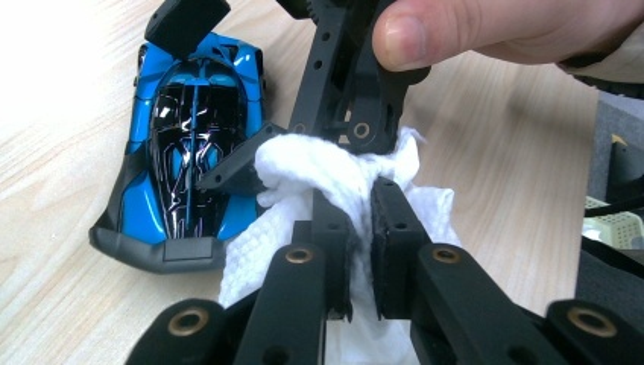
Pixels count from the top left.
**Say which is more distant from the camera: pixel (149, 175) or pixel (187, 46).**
Pixel (187, 46).

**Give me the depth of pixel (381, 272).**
71 millimetres.

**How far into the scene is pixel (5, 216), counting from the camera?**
150 millimetres.

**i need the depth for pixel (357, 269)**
82 millimetres.

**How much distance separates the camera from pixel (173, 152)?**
146 millimetres.

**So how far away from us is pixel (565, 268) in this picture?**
184 millimetres.

